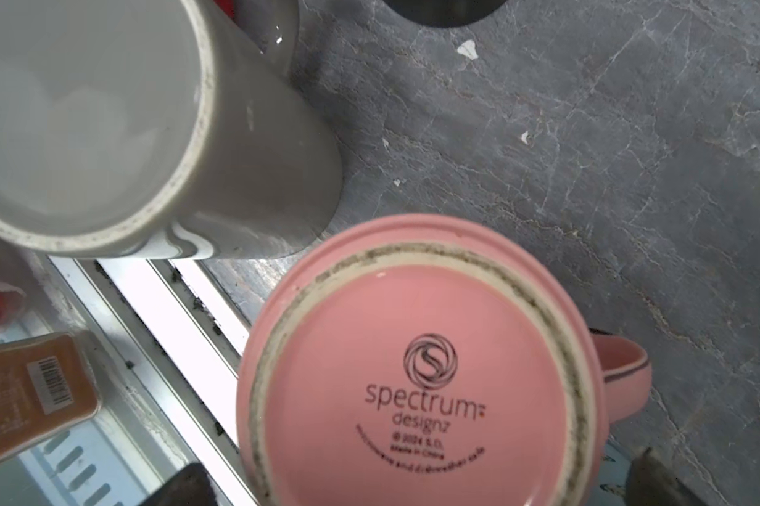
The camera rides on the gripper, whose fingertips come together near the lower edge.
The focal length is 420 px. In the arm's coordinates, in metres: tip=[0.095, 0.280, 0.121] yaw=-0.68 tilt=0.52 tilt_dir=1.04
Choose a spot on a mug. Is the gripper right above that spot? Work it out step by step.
Mug: pixel (433, 391)
Going straight down, the gripper lands at: (433, 369)
Gap right in the image: about 0.005 m
Gap up in the image: about 0.023 m (as if seen from straight overhead; perspective puts the point's pixel below the landing spot)
Image right, in the arm's axes = (cos(yaw), sin(yaw)) = (cos(-0.68), sin(-0.68)) = (0.778, -0.629)
Image up, in the arm's axes = (-sin(yaw), cos(yaw)) = (0.629, 0.778)
Move = gap right * image right + gap up * image up = 0.005 * (0.778, -0.629) + 0.023 * (0.629, 0.778) = (0.018, 0.015) m
Target = tip + move = (0.095, 0.280) + (0.018, 0.015) = (0.113, 0.295) m
Length of the move = sqrt(0.018^2 + 0.015^2) = 0.023 m
Lined up (within 0.02 m)? 0.023 >= 0.02, so no
